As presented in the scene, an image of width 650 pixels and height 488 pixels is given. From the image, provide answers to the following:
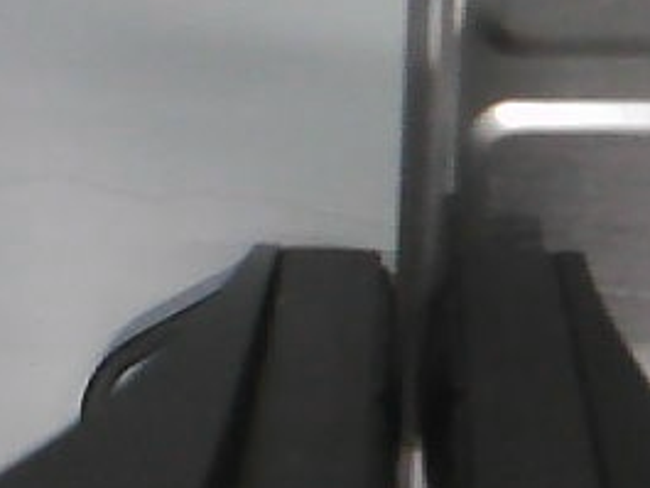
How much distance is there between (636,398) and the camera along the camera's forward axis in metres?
0.089

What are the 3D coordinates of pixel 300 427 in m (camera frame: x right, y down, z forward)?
(-0.002, 0.013, 0.090)

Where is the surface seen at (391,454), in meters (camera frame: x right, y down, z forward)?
(0.005, 0.016, 0.095)

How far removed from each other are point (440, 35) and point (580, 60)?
0.054ft

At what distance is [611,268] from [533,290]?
0.039 m

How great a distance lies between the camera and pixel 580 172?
13.7 centimetres

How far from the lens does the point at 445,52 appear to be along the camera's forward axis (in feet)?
0.416

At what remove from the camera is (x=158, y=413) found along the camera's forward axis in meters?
0.084

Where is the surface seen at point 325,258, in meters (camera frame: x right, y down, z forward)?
(0.000, 0.001, 0.115)

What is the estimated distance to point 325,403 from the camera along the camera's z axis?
9.3 cm

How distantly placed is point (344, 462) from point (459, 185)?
5.3cm

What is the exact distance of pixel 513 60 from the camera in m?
0.130

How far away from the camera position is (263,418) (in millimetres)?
91

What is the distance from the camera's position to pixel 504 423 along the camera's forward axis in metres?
0.087

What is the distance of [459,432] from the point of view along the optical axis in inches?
3.42
